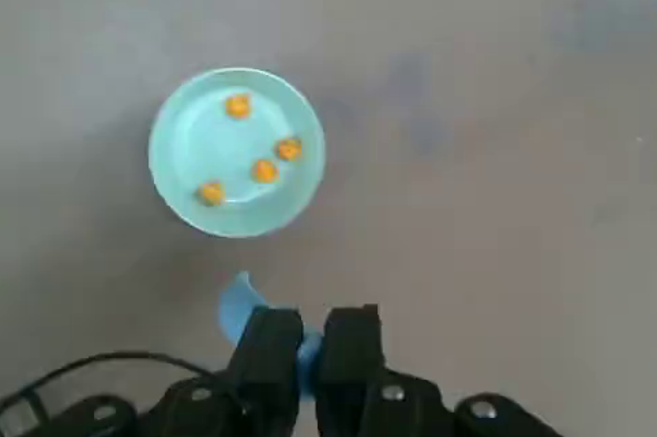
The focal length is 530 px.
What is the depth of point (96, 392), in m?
0.405
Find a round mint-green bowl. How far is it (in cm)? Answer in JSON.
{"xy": [236, 151], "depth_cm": 41.0}
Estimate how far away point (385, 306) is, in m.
0.473
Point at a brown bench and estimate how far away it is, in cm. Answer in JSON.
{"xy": [481, 41], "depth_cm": 46.7}
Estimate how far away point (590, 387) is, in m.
0.568
